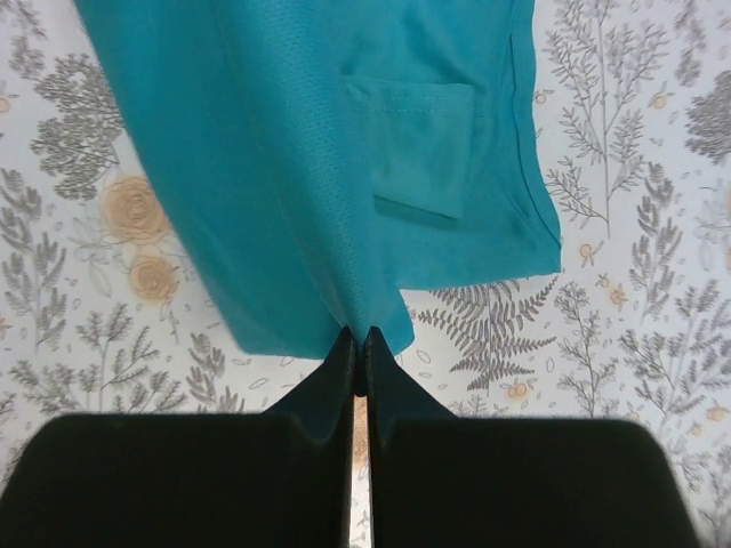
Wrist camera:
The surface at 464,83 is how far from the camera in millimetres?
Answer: It's 263 millimeters away.
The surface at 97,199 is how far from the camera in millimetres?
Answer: It's 264 millimeters away.
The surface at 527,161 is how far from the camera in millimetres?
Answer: It's 284 millimeters away.
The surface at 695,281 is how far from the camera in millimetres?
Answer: It's 317 millimeters away.
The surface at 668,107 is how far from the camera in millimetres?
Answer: It's 293 millimeters away.
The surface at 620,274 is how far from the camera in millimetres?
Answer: It's 309 millimeters away.
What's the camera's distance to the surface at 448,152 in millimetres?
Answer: 266 millimeters.
